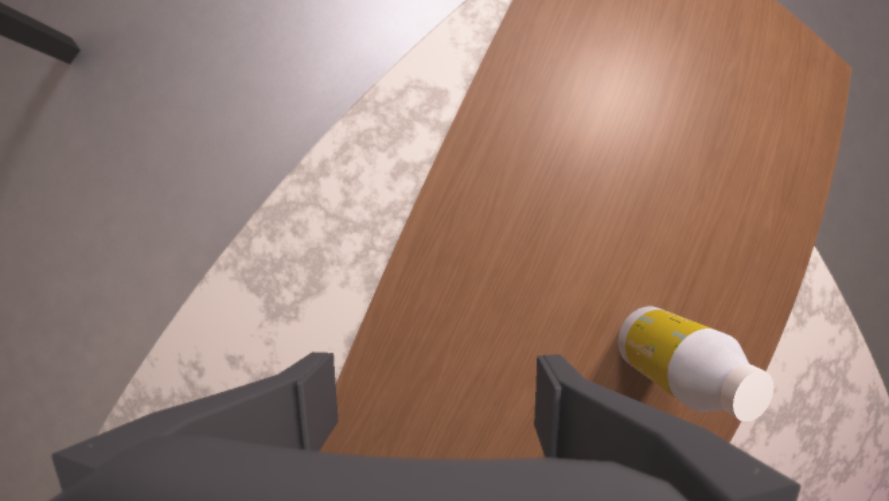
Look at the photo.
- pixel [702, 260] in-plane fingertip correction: right 209 mm, up 26 mm
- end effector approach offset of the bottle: 101 mm
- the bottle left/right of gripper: right
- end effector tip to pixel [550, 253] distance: 218 mm
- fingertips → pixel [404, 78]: 259 mm
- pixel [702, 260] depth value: 343 mm
